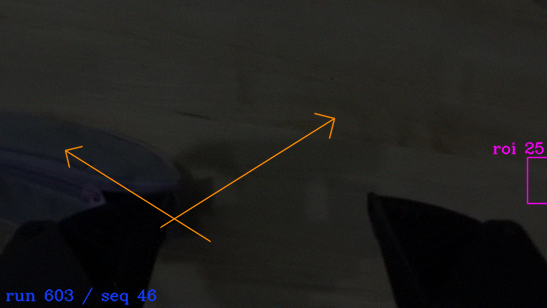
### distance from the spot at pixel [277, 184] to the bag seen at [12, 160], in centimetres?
19.9

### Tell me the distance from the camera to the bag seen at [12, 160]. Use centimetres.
27.8

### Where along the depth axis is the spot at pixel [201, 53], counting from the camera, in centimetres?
37.2

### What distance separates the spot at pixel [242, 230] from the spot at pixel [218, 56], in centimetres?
15.1

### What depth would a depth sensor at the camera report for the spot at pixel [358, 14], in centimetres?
39.5

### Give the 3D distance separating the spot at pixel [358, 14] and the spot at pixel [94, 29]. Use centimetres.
22.9

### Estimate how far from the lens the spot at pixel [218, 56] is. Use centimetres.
37.4

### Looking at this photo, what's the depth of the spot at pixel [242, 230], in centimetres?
36.7

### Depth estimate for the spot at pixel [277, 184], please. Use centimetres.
37.3

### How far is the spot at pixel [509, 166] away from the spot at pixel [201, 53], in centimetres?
29.9

